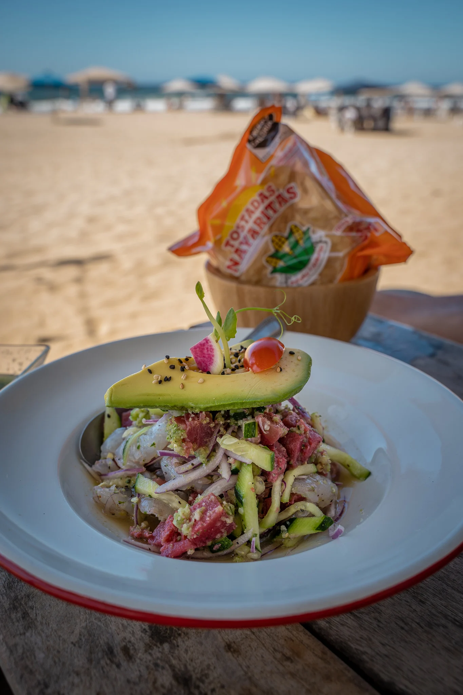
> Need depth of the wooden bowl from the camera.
Its depth is about 52 cm.
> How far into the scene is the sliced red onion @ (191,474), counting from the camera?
Estimated at 39 cm.
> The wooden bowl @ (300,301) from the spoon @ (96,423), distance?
18 cm
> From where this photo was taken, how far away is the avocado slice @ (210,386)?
Maybe 38 cm.
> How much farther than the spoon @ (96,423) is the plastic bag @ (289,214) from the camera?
Depth difference is 11 cm.
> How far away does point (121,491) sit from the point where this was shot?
Its depth is about 40 cm.
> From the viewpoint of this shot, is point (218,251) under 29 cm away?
No.
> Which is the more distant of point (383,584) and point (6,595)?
My answer is point (6,595).
